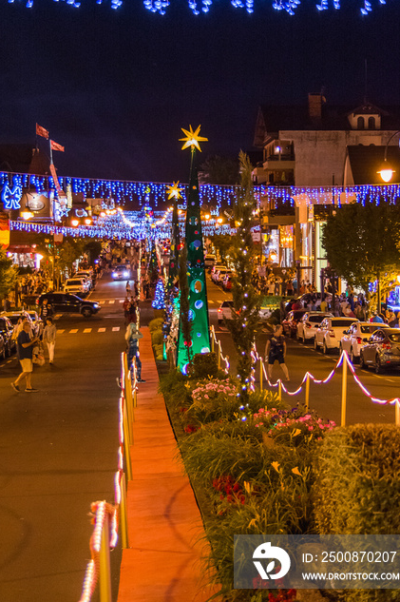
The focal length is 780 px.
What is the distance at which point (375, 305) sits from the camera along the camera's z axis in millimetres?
40843

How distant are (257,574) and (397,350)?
18.5m

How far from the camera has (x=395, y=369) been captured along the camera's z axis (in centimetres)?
2413

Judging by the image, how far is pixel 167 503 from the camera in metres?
8.79

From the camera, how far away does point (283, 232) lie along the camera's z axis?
74.3m

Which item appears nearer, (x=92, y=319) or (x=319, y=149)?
(x=92, y=319)

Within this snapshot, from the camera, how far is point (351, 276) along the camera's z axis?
38632mm

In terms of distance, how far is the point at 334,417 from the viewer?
1520 cm

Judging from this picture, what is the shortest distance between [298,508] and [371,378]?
16.6 meters

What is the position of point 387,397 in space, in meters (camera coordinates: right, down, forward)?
(4.39, 2.25, 18.38)

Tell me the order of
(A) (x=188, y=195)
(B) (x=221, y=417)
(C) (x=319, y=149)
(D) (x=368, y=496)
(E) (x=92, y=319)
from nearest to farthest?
1. (D) (x=368, y=496)
2. (B) (x=221, y=417)
3. (A) (x=188, y=195)
4. (E) (x=92, y=319)
5. (C) (x=319, y=149)

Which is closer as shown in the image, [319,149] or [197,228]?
[197,228]

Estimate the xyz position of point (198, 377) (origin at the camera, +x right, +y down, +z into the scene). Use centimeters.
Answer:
(-4, 155, 1598)

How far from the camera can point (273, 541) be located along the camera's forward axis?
5884mm

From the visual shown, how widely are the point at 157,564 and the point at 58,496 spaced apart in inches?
132

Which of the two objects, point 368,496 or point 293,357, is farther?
point 293,357

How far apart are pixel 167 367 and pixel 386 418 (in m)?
10.7

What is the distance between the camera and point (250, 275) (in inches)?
431

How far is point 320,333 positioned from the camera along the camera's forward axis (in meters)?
31.3

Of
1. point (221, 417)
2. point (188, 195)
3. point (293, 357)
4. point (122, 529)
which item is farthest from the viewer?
point (293, 357)

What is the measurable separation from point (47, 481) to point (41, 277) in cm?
6480

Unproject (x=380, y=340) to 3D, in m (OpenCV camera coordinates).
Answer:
(5.54, 1.23, 24.06)

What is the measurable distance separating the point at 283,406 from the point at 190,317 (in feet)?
20.2
